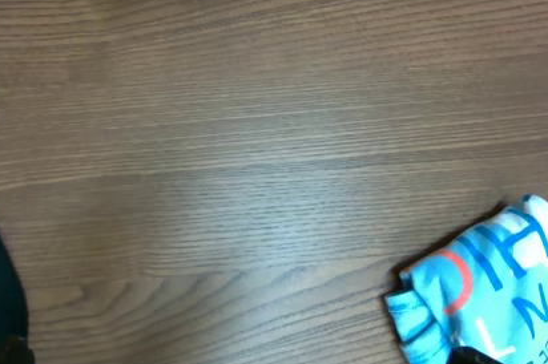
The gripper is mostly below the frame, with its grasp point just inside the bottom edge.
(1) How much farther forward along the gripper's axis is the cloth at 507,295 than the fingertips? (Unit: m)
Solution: 0.203m.
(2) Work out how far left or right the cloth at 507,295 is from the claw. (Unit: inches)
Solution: 8.3in to the right.
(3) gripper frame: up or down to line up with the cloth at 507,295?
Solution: Down.
